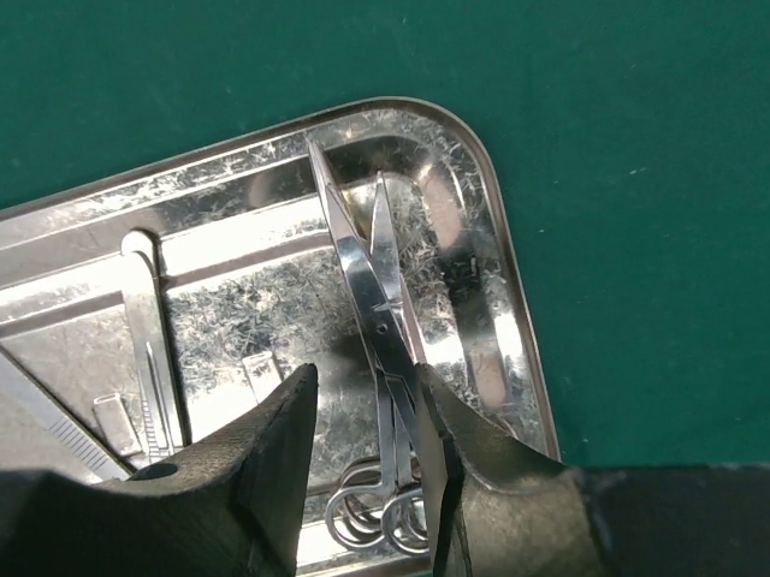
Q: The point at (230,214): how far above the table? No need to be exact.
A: 0 centimeters
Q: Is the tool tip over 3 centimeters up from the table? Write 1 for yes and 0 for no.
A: 0
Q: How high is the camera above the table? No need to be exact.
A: 16 centimeters
